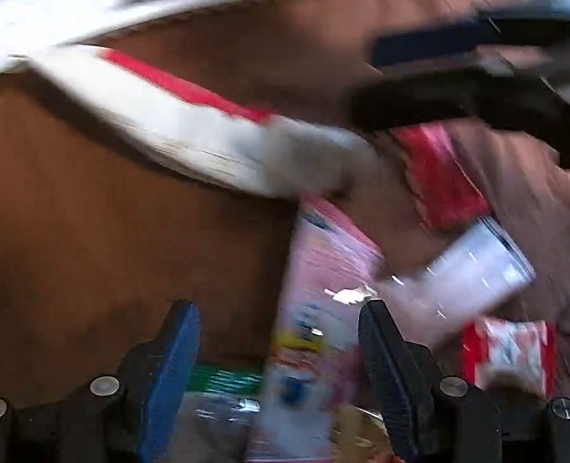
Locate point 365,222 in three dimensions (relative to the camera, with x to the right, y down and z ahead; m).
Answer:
(0.046, -0.005, 0.225)

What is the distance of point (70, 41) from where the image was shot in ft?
0.591

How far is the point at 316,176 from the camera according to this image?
204 millimetres

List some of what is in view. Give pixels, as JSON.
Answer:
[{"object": "green-topped clear packet", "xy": [201, 458]}, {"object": "pink packet", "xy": [315, 312]}]

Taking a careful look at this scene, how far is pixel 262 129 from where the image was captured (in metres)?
0.207

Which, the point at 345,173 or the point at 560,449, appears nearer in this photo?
the point at 560,449

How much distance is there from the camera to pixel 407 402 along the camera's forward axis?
74 millimetres

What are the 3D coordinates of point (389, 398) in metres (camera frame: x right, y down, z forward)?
(0.024, 0.039, 0.083)

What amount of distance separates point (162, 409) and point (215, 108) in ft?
0.558

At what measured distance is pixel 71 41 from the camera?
0.590ft

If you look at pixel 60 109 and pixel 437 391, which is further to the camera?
pixel 60 109

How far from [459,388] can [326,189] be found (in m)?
0.145

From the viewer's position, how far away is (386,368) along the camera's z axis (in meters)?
0.087

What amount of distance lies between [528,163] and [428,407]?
32.2 centimetres

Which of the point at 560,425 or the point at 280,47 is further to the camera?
the point at 280,47

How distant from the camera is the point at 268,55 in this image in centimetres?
24.6

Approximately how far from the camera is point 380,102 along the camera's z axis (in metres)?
0.138

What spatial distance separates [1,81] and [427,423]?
0.862ft
